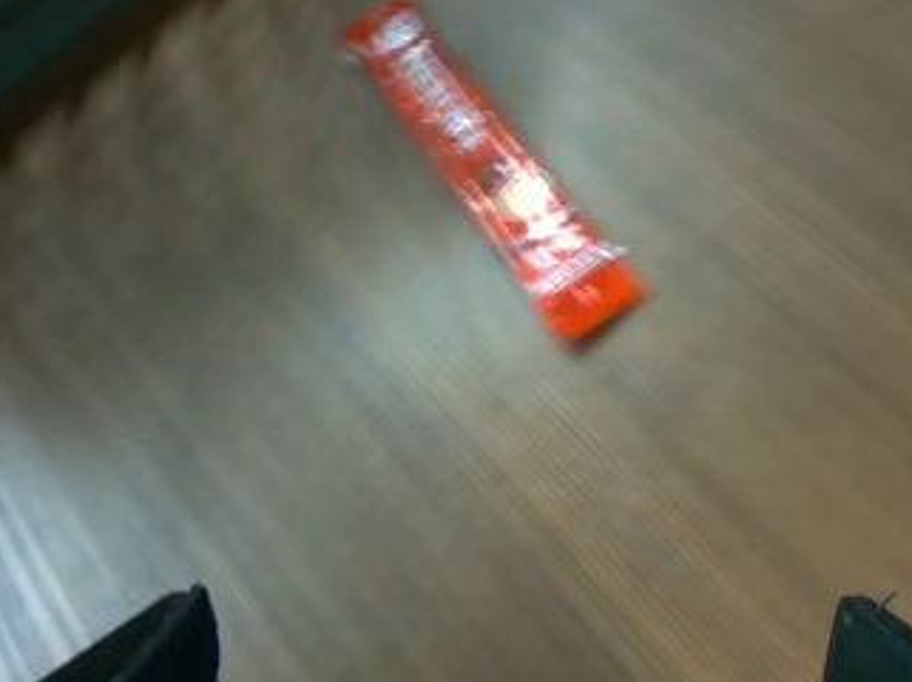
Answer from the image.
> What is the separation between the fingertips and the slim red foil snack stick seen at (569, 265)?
Distance is 0.222 m.
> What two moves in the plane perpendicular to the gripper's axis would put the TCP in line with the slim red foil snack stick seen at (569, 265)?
It's 0.015 m right and 0.047 m down in the gripper's frame.
